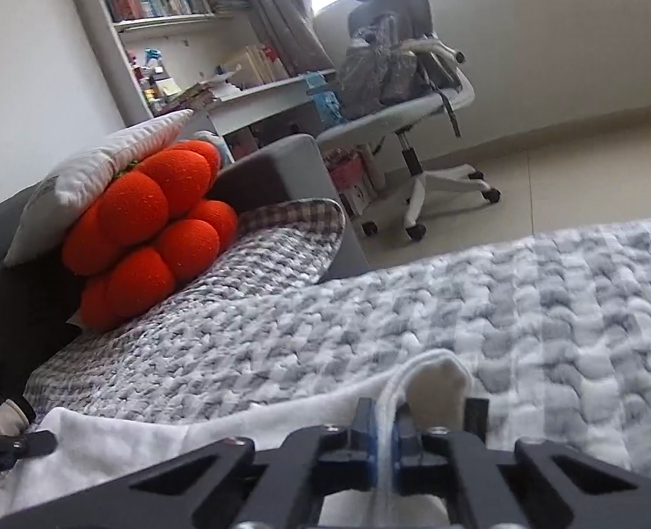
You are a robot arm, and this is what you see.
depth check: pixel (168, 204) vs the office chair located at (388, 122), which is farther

Probably the office chair located at (388, 122).

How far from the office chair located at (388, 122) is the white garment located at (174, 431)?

About 129.1 centimetres, straight-line.

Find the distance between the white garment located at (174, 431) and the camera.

That's 25.7 centimetres.

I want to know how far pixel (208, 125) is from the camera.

I'd say 136.7 centimetres.

